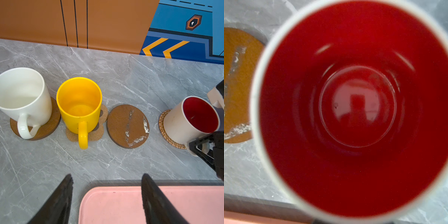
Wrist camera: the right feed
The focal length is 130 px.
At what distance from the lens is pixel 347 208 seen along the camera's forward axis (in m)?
0.055

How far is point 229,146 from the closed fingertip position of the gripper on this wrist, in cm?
15.0

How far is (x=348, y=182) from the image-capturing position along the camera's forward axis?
71mm

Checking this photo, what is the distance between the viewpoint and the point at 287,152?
6.6 centimetres

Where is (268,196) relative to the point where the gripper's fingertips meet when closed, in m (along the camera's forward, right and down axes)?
(0.066, -0.089, 0.043)

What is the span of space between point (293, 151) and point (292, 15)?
137 millimetres

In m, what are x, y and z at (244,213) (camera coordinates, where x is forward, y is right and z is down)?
(0.168, -0.104, 0.110)

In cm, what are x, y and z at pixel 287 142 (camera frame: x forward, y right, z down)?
(6.9, -2.4, 1.5)

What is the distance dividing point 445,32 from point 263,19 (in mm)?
192

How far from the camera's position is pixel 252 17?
0.484 feet

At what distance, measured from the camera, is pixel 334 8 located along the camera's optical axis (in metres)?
0.050

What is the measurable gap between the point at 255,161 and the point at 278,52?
0.146 meters

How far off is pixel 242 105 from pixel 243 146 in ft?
0.154

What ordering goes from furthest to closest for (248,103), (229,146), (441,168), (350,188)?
(229,146) > (248,103) > (350,188) > (441,168)

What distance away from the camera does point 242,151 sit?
162 millimetres

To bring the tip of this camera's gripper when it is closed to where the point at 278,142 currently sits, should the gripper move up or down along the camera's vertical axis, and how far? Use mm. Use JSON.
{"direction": "up", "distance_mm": 35}

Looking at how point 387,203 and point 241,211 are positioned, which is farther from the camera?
point 241,211

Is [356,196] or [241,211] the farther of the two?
[241,211]

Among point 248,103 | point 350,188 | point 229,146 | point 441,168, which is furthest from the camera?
point 229,146

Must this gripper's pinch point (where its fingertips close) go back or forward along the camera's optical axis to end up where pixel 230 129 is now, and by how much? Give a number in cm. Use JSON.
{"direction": "forward", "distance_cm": 5.4}

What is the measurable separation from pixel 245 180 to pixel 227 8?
17.9 centimetres

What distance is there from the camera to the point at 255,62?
0.453 feet

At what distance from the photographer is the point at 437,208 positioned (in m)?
0.126

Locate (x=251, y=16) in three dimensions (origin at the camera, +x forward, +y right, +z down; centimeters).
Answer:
(14.8, -8.9, -9.6)

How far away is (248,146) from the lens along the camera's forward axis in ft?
0.525

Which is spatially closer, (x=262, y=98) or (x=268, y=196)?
(x=262, y=98)
